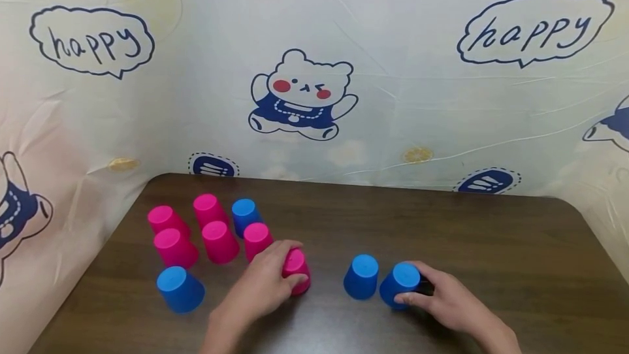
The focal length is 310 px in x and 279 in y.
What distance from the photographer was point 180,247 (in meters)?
0.57

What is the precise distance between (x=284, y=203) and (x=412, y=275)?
32.5 cm

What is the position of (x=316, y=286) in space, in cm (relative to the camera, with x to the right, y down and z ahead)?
(0.5, 21.9, 57.7)

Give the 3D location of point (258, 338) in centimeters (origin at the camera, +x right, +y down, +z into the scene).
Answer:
(-8.9, 28.5, 51.8)

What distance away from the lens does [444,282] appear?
1.561ft

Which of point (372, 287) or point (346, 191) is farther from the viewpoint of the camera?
point (346, 191)

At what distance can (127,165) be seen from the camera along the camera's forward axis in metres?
0.67

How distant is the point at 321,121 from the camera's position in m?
0.57

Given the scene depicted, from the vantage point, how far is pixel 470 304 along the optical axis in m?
0.45

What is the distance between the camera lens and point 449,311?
0.45m

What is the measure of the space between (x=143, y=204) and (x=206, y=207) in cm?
20.7

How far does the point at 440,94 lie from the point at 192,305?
1.886 ft

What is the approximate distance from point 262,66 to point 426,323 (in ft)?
1.78

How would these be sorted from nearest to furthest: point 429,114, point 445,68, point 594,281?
1. point 445,68
2. point 429,114
3. point 594,281

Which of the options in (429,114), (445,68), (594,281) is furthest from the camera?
(594,281)

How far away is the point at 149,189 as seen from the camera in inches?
29.93

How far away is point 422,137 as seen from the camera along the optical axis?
577 millimetres

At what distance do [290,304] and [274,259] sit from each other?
156mm

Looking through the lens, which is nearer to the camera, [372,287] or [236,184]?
[372,287]

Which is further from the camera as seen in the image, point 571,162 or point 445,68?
point 571,162

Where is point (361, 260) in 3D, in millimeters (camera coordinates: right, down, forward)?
(78, 150, 511)

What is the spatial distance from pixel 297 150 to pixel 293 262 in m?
0.26

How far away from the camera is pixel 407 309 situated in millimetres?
545
